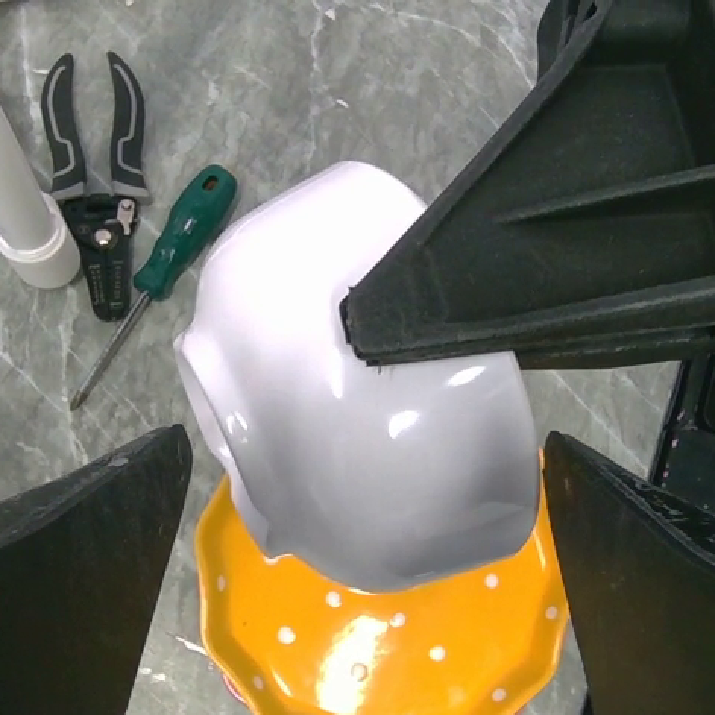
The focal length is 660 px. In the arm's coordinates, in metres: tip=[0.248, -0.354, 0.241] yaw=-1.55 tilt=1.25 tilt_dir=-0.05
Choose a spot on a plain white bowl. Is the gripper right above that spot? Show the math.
Plain white bowl: pixel (381, 462)
Where the gripper would land: (364, 445)
Offset right in the picture ≈ -0.001 m
Offset up in the picture ≈ -0.009 m
Picture right, in the arm's axes = (cos(yaw), sin(yaw)) = (cos(-1.55), sin(-1.55)) = (0.021, -1.000)
Picture up, in the arm's axes = (-sin(yaw), cos(yaw)) = (1.000, 0.021)
Move = offset right · picture right + offset up · picture up = -0.001 · (0.021, -1.000) + (-0.009) · (1.000, 0.021) = (-0.009, 0.001) m
New position = tip + move = (0.248, -0.354) + (-0.009, 0.001) = (0.239, -0.353) m
Distance to move = √((-0.009)² + 0.001²) = 0.009 m
Lined up (within 0.02 m)? 0.009 < 0.02, so yes
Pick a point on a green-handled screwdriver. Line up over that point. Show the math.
Green-handled screwdriver: pixel (202, 205)
Where the gripper would land: (364, 445)
Offset right in the picture ≈ -0.066 m
Offset up in the picture ≈ 0.179 m
Picture right, in the arm's axes = (cos(yaw), sin(yaw)) = (cos(-1.55), sin(-1.55)) = (0.021, -1.000)
Picture up, in the arm's axes = (-sin(yaw), cos(yaw)) = (1.000, 0.021)
Move = offset right · picture right + offset up · picture up = -0.066 · (0.021, -1.000) + 0.179 · (1.000, 0.021) = (0.178, 0.070) m
New position = tip + move = (0.248, -0.354) + (0.178, 0.070) = (0.426, -0.284) m
Distance to move = √(0.178² + 0.070²) = 0.191 m
Lined up to begin with (within 0.02 m)? 0.191 ≥ 0.02, so no
